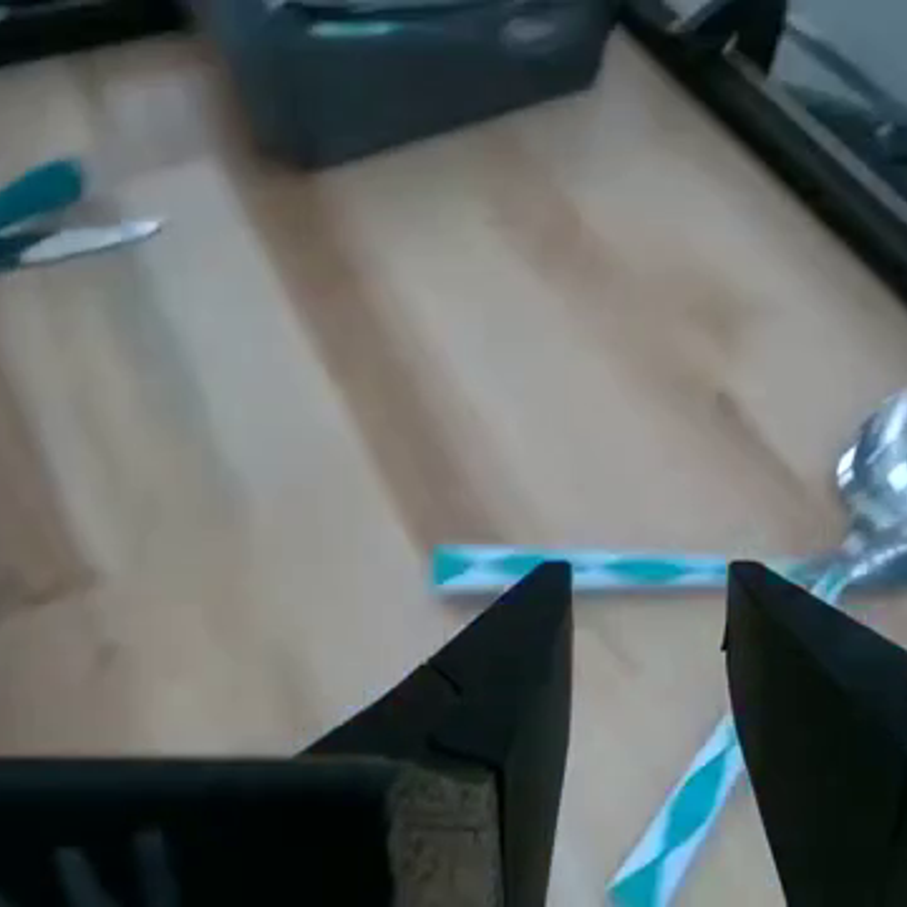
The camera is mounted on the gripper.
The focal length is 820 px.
### Tell me the along-axis distance from the gripper's tips to the teal handle seen at (46, 187). Report lengths in mm. A rough figure will do.
252 mm

### Is the teal handle seen at (46, 187) right of the gripper or left of it?
left

### camera image wise should i go up or down to be aiming at the teal handle seen at (46, 187)
up

